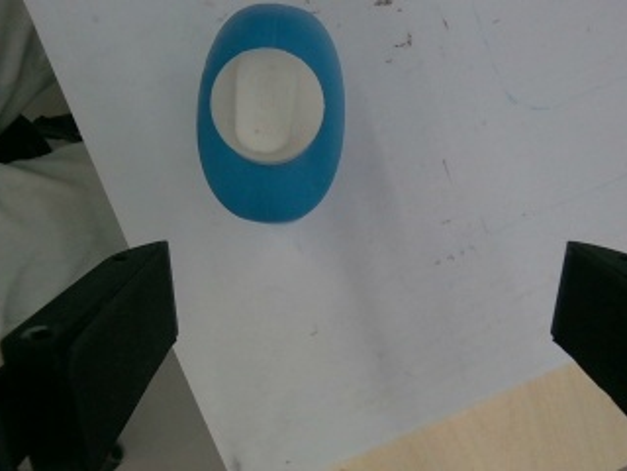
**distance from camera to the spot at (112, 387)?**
I'd say 7.2 centimetres.

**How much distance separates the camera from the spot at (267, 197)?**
About 15.2 centimetres.

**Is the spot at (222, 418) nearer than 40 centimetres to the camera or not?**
yes

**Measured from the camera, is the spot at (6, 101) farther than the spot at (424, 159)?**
yes

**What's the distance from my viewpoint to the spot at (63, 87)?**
About 30.0 centimetres.

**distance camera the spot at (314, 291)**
It's about 31.8 centimetres away.

